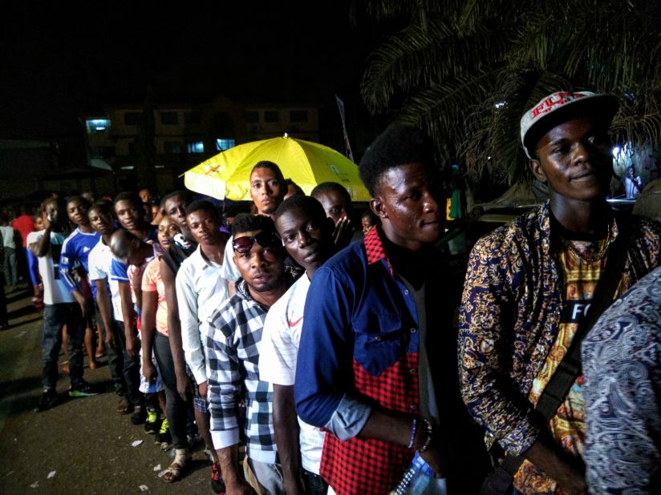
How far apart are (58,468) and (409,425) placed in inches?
167

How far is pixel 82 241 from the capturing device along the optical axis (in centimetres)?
584

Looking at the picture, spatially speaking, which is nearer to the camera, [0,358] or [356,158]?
[0,358]

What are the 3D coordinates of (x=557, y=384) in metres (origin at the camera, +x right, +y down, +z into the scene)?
(0.80, 0.48, 1.53)

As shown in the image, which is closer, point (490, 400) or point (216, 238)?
point (490, 400)

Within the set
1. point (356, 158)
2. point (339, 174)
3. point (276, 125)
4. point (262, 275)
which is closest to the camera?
point (262, 275)

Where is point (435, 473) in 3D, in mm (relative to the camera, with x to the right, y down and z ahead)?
(366, 793, 1517)

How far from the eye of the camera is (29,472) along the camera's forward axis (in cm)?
414

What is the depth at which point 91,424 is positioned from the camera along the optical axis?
498 centimetres

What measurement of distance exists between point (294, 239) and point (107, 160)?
47014mm

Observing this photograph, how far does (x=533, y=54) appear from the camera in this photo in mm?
5133

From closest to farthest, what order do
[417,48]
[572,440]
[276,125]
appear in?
[572,440] → [417,48] → [276,125]

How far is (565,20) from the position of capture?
4691 mm

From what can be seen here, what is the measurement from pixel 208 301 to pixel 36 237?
5250 millimetres

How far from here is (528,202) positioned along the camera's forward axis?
32.5ft

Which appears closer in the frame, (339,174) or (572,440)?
(572,440)

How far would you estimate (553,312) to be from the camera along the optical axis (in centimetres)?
157

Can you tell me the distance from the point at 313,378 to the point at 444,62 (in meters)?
6.70

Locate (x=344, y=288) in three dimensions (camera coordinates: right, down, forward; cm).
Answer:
(5, 15, 154)

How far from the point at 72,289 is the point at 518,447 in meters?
5.87

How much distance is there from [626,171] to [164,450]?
357 inches

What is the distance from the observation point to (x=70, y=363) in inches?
224

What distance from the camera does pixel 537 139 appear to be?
1.69 m
